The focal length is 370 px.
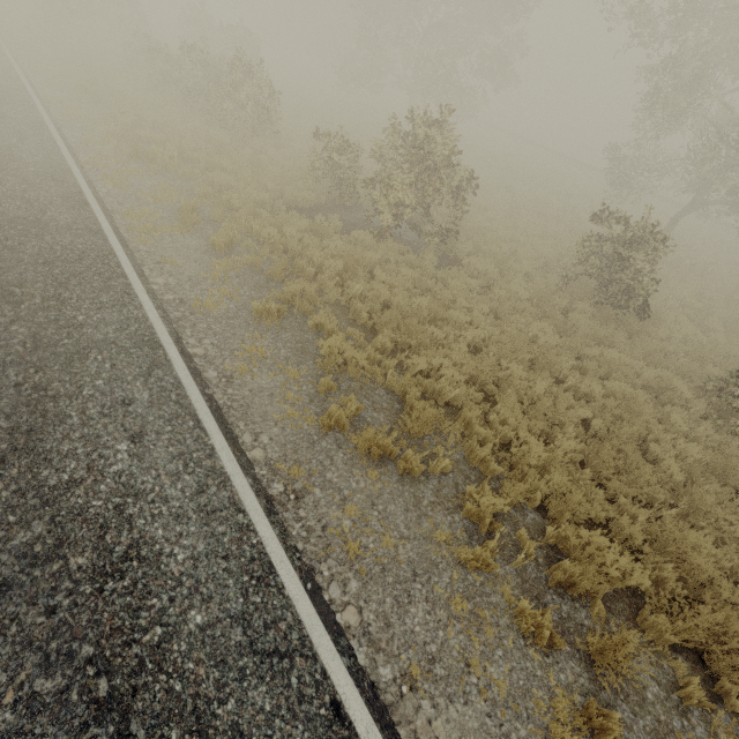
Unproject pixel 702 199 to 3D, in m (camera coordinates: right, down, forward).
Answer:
(17.28, -8.84, 19.17)

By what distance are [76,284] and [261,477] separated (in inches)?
200

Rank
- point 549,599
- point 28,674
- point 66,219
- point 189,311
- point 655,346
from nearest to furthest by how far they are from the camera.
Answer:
point 28,674 < point 549,599 < point 189,311 < point 66,219 < point 655,346

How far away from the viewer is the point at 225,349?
21.7ft

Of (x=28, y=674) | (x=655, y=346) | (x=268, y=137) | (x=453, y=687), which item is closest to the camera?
(x=28, y=674)

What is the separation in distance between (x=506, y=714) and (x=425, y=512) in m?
2.16

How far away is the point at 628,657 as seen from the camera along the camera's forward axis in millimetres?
4059

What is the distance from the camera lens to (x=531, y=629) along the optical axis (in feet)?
13.9

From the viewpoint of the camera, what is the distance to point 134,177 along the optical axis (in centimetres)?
1101

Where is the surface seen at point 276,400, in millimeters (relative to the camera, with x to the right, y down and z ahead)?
(-1515, 499, 6023)

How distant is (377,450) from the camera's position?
5477 mm

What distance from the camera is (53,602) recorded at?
10.9 ft

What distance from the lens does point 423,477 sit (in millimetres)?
5605

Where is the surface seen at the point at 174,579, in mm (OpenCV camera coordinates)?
(-1957, 2108, 3717)

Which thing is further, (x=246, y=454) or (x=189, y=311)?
(x=189, y=311)

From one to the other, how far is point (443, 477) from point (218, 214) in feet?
29.4

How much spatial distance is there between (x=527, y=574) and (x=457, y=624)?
1.26 m

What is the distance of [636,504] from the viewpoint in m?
6.18

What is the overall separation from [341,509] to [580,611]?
10.8 feet

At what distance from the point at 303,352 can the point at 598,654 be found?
19.6 feet

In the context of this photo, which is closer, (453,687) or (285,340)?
(453,687)

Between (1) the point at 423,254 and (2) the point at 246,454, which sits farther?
(1) the point at 423,254

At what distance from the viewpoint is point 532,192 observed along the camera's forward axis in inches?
882
